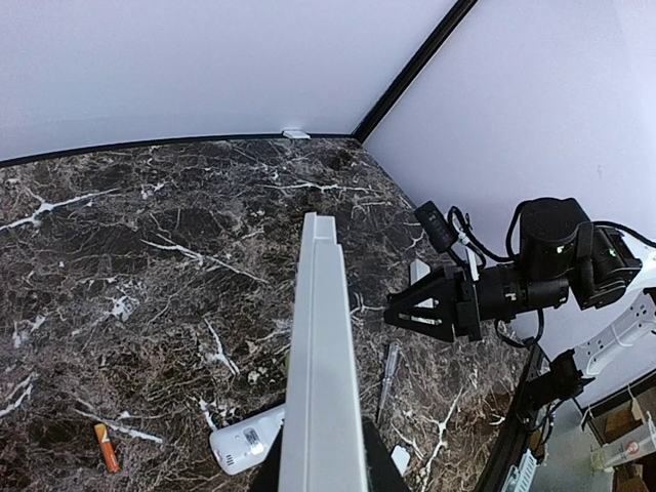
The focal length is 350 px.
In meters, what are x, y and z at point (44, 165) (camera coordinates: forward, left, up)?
(0.357, 0.361, 0.108)

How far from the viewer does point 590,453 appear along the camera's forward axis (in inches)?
23.88

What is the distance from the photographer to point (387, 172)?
3.131 feet

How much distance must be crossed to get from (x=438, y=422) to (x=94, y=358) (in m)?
0.448

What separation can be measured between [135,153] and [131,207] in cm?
11.1

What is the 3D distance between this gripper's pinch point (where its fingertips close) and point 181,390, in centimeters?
26.9

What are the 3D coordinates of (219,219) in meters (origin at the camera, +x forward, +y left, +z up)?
(0.474, 0.137, 0.038)

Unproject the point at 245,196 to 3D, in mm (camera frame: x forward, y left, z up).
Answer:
(530, 113, 79)

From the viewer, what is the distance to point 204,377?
0.329m

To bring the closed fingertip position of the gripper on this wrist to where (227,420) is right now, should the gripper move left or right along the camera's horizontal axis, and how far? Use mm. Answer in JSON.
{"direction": "left", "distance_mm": 94}

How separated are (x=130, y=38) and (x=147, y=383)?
16.11 inches

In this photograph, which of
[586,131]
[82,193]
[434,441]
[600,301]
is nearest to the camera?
[600,301]

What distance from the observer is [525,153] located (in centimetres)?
70.4

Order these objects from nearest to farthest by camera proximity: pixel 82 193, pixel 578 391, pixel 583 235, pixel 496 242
pixel 583 235 < pixel 82 193 < pixel 578 391 < pixel 496 242

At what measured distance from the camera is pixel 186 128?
1.804 feet

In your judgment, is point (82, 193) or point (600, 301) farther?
point (82, 193)

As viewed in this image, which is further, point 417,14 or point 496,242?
point 496,242

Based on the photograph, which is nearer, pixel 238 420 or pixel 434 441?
pixel 238 420

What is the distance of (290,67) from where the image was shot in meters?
0.588

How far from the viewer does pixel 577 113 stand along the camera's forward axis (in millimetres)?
598

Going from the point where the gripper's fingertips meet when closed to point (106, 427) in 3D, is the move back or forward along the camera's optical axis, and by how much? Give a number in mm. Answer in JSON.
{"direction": "forward", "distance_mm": 152}

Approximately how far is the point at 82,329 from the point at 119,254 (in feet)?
0.335

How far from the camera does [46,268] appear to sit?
0.294 m

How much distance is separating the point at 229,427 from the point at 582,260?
37.8cm

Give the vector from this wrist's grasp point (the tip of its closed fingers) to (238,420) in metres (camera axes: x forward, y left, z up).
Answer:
(0.226, 0.084, -0.120)

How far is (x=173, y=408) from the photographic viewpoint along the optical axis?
0.291 metres

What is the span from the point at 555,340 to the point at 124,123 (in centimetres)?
103.8
